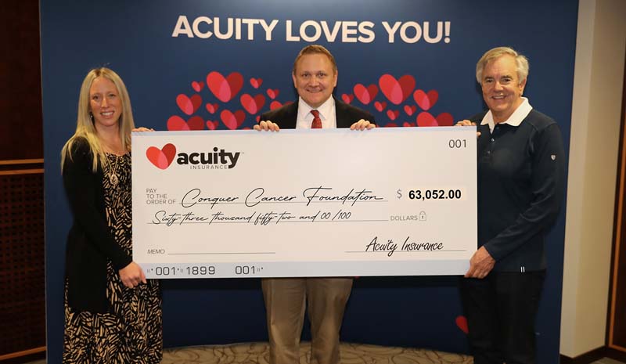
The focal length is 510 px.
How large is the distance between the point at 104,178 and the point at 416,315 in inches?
86.4

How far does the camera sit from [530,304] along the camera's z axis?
2.19 m

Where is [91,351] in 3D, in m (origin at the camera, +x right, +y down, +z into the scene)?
(-0.97, 0.75, 2.24)

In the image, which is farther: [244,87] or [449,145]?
[244,87]

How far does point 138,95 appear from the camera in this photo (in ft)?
10.2

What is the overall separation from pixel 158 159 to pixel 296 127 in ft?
2.18

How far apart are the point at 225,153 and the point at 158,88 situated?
105cm

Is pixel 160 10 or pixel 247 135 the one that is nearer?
pixel 247 135

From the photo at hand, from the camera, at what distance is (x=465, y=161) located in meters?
2.29

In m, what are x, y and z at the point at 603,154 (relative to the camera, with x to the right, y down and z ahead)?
(1.86, -0.18, 3.26)

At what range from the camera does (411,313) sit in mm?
3400

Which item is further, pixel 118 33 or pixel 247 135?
pixel 118 33

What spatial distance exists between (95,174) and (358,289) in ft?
6.27

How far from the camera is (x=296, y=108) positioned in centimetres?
251

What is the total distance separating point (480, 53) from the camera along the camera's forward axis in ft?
10.2

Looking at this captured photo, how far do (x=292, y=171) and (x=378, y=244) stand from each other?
52 centimetres

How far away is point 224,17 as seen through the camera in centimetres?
307

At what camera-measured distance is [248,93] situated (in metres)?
3.16

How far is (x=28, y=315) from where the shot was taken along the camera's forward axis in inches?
134

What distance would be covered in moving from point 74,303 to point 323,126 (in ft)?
4.49

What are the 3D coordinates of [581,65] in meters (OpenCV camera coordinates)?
(1.65, -0.72, 3.14)
